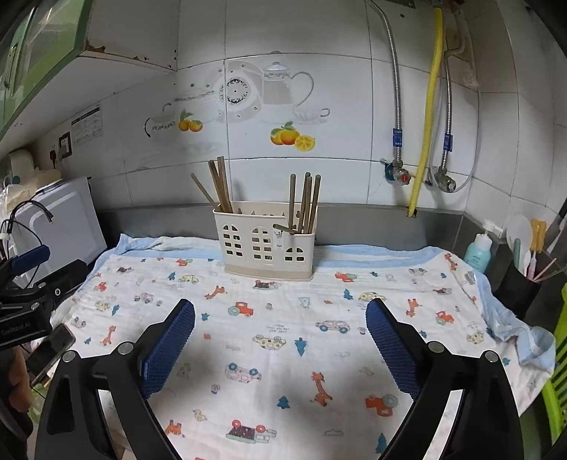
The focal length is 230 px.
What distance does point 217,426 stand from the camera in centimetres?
19.0

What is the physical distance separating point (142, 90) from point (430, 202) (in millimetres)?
819

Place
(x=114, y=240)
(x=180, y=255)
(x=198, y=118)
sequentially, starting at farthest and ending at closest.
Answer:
1. (x=114, y=240)
2. (x=180, y=255)
3. (x=198, y=118)

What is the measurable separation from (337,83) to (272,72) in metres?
0.144

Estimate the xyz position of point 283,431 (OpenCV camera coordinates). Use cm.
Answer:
(0.1, 23.8, 19.0)

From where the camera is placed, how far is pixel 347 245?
1.818ft

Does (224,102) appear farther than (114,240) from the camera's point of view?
No

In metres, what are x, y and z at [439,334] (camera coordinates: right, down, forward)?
(0.274, 0.178, 0.295)

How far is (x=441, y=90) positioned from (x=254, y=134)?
1.585ft

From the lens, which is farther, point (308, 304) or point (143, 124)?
point (143, 124)

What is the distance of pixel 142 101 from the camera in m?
0.440

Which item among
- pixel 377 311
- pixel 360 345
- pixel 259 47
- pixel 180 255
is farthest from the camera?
pixel 180 255

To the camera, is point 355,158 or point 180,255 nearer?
point 355,158

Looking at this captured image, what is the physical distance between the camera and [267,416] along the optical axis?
0.688 ft

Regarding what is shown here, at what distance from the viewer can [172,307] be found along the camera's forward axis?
380 mm

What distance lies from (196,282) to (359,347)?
34.5 centimetres

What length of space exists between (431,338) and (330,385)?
0.639ft

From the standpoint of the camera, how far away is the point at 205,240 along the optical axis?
56.0 centimetres

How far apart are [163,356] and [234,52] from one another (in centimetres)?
56.1

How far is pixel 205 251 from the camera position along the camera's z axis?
0.548 m

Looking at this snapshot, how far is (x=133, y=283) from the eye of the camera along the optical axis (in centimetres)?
43.3

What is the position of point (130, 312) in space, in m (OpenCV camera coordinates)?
(-0.303, 0.160, 0.354)

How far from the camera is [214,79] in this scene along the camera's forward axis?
0.422 metres
